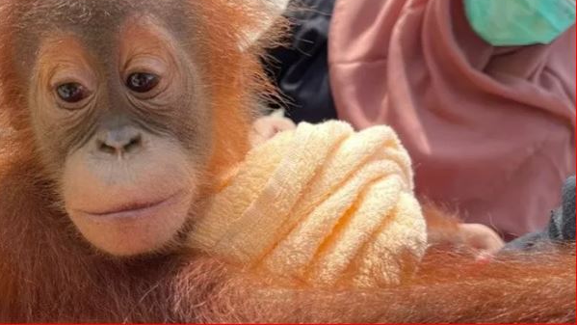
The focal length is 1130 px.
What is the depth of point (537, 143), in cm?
107.8
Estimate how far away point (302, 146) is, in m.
0.81
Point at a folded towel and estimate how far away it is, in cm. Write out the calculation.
Location: (319, 209)
Endpoints: (197, 219), (419, 205)
Apparent span = √((419 - 197)² + (219 - 205)²) = 222 px
Actual span ≈ 15.4 cm
Depth = focal length × actual span / apparent span = 1130 × 15.4 / 222 = 78.4 cm
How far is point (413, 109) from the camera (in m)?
1.10
